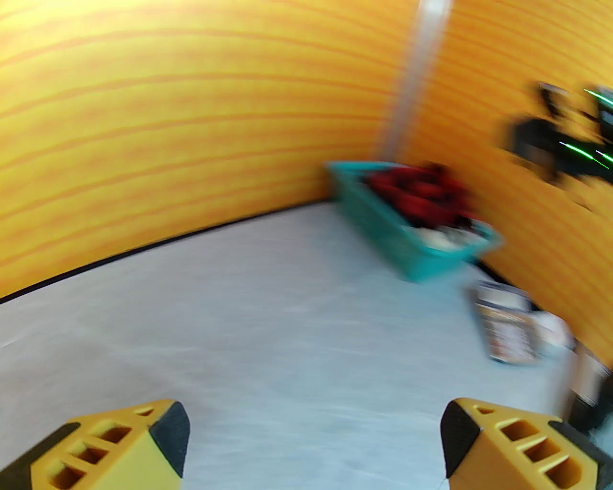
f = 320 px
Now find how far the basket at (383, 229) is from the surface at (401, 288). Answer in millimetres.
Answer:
121 mm
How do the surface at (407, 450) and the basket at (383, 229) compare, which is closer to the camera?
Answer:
The surface at (407, 450)
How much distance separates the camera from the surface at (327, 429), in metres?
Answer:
0.329 m
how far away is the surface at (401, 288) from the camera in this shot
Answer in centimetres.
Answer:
55.5 cm
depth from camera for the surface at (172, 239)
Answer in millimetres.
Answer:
543 mm
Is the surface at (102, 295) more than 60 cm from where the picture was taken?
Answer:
No
